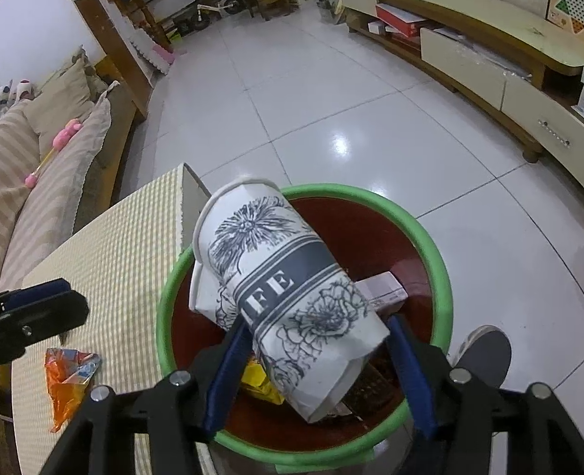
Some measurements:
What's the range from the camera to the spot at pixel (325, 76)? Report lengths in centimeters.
The camera is 130.0 centimeters from the spot at pixel (325, 76).
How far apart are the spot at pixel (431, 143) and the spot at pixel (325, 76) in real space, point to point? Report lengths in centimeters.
Around 72.8 centimeters, point to point.
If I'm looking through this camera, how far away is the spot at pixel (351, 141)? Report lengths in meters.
Around 0.978 meters.
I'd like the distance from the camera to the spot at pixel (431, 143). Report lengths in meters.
Estimated at 0.864 meters.
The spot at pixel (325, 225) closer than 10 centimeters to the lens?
nope
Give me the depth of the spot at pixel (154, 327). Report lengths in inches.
10.9 inches, roughly.
